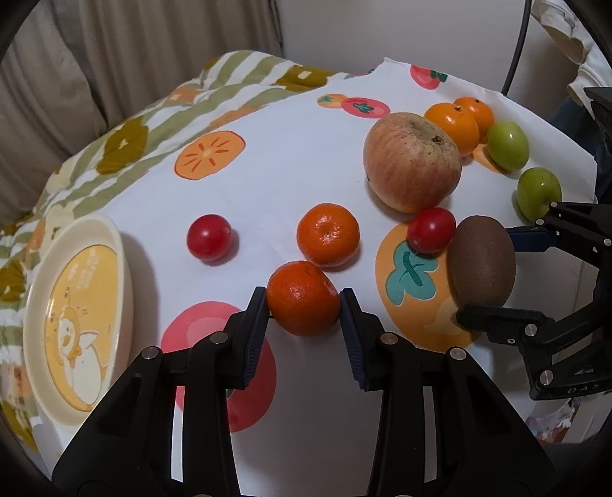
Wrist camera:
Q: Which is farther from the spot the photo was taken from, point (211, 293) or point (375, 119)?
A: point (375, 119)
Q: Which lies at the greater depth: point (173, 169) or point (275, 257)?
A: point (173, 169)
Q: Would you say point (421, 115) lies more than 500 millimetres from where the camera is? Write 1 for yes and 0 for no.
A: 0
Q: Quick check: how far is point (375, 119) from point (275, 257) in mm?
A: 200
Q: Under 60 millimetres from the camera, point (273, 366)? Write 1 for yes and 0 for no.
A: 0
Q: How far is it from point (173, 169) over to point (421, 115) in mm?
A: 304
